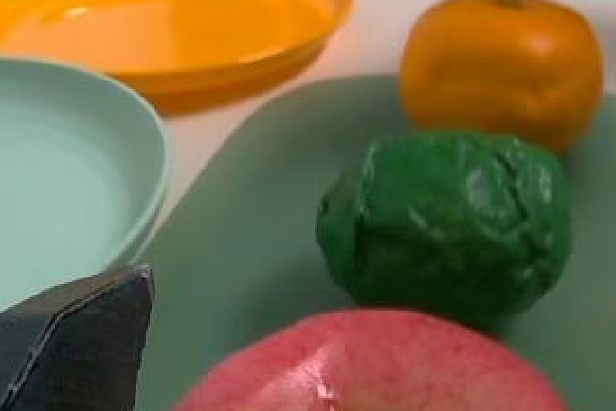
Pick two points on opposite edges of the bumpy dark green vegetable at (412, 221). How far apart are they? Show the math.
Physical span ~ 6.6 cm
Opposite edges: (320, 210), (572, 240)
Apparent span = sqrt((572 - 320)**2 + (240 - 210)**2) = 254 px
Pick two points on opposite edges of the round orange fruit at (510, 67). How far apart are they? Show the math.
Physical span ~ 7.0 cm
Opposite edges: (405, 48), (601, 84)
Apparent span = sqrt((601 - 405)**2 + (84 - 48)**2) = 199 px
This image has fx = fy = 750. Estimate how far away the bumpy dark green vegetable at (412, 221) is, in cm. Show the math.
Depth = focal length * physical span / apparent span = 750 * 6.6 / 254 = 19.5 cm
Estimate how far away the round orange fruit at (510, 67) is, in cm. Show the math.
Depth = focal length * physical span / apparent span = 750 * 7.0 / 199 = 26.4 cm
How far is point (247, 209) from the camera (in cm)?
25.5
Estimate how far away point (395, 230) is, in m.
0.182
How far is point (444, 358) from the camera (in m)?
0.115
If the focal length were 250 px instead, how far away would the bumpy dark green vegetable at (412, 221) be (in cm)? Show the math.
Depth = focal length * physical span / apparent span = 250 * 6.6 / 254 = 6.5 cm
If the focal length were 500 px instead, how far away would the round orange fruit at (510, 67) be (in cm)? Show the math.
Depth = focal length * physical span / apparent span = 500 * 7.0 / 199 = 17.6 cm
